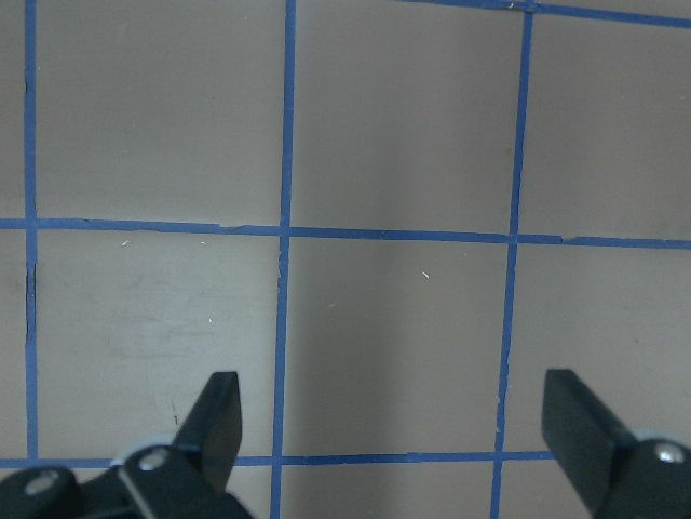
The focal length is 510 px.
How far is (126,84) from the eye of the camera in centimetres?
48.2

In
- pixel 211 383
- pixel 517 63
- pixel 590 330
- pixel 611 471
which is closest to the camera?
pixel 611 471

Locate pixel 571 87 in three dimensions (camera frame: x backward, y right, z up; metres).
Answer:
(-0.531, 0.229, 0.180)

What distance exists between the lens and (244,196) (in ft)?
1.648

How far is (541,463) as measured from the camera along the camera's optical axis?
56.3 cm

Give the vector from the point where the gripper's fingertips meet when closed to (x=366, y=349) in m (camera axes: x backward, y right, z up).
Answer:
(-0.370, 0.001, -0.058)

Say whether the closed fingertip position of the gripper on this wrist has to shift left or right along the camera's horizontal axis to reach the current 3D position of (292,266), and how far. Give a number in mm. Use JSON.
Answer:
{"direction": "left", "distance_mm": 75}

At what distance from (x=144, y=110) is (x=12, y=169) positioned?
13.5 cm

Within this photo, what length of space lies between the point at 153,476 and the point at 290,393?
17.40 inches

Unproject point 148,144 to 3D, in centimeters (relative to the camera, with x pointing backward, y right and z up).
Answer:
(-48.8, -19.9, 11.0)

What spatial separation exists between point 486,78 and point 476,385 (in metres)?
0.324

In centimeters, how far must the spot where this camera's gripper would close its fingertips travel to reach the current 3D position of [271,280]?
36.6

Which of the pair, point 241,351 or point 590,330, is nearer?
point 241,351

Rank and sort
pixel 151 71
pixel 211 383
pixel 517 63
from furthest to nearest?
pixel 517 63 → pixel 151 71 → pixel 211 383

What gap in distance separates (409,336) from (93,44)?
1.381 feet

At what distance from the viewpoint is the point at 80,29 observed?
473 mm

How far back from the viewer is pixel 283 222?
509 mm

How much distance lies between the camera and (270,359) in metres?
0.519

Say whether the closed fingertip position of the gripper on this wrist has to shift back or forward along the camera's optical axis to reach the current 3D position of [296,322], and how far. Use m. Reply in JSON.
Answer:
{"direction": "forward", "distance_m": 0.359}

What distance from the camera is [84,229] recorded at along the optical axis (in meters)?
0.488

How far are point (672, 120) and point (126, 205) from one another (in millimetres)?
578

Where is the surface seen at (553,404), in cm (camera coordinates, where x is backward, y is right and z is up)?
(-13.6, 5.4, -4.0)

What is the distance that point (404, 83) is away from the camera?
20.12 inches

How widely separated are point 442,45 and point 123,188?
34.7cm

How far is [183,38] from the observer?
0.484 meters

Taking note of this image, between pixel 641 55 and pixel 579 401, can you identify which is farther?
pixel 641 55

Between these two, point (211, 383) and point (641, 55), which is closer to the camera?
point (211, 383)
